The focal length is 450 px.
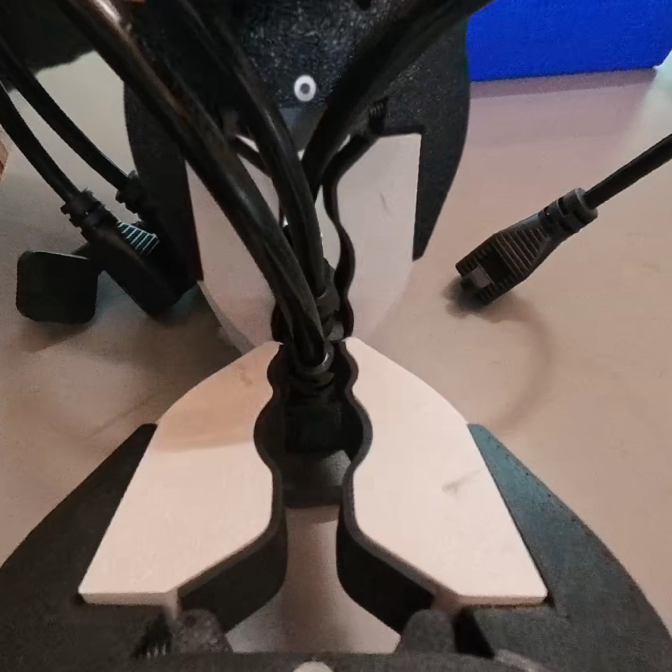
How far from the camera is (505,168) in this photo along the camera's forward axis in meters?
0.33

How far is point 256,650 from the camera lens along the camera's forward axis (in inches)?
5.92

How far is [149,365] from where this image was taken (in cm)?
22.1

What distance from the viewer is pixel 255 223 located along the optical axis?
0.306 feet

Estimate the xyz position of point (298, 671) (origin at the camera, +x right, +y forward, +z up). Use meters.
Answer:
(-0.004, 0.048, -0.039)

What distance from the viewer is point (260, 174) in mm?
134

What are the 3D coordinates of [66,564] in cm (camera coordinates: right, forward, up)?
(-4.0, 6.2, -3.4)

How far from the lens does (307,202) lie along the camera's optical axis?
0.12 metres

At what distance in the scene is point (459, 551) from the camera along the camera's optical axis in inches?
2.66

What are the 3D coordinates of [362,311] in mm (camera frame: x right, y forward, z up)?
(9, 167, 8)

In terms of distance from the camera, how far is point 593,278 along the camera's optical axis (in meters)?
0.27

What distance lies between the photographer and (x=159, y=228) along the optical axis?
0.21m
